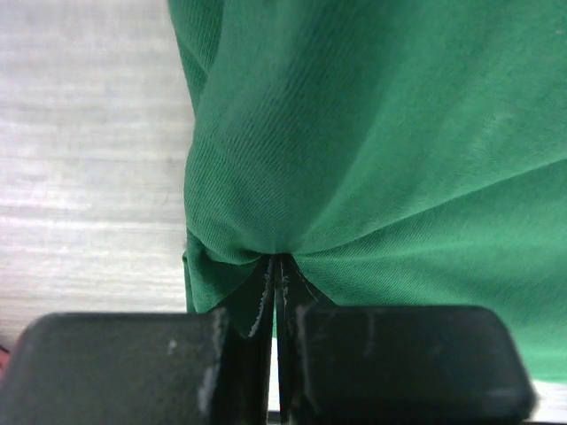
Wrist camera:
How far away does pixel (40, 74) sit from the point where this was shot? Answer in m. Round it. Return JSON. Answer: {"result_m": 0.11}
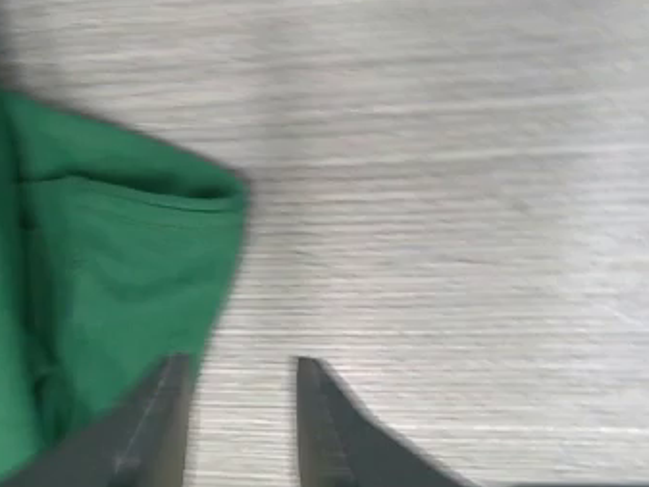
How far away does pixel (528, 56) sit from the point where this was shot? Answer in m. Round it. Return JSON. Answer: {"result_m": 0.22}
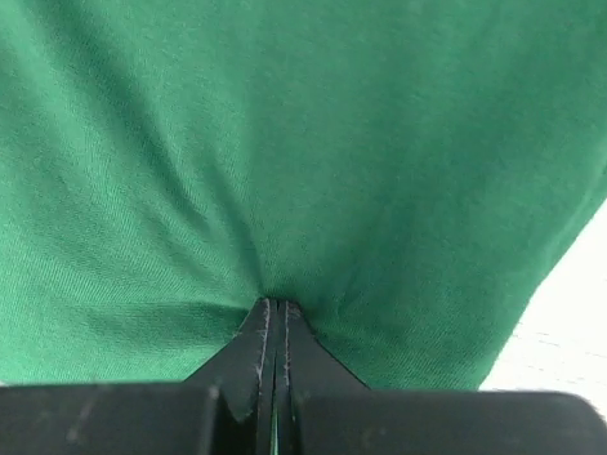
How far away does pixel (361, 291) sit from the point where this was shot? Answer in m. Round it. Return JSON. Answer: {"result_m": 0.14}
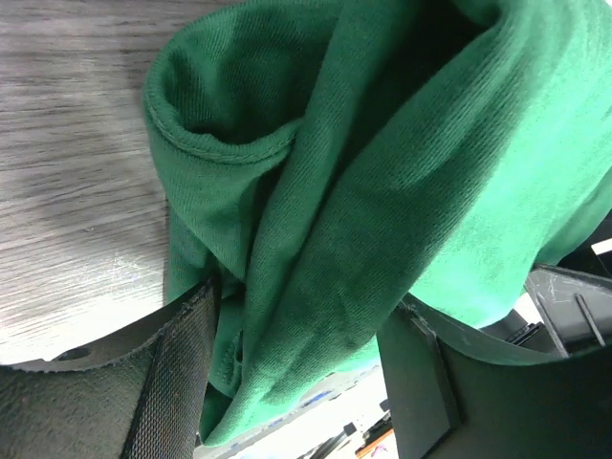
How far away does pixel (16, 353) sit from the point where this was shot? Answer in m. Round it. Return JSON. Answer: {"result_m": 0.12}
